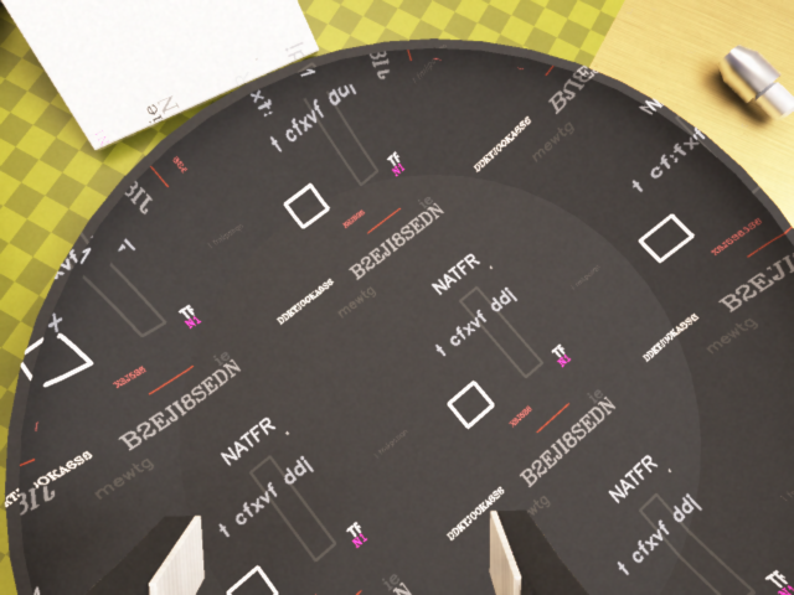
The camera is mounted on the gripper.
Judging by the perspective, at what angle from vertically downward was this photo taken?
About 13 degrees.
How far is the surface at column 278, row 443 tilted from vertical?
About 90 degrees.
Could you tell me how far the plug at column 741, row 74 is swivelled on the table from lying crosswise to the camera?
About 51 degrees.
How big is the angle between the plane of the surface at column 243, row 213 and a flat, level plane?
About 29 degrees.
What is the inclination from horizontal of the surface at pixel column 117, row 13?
About 30 degrees.
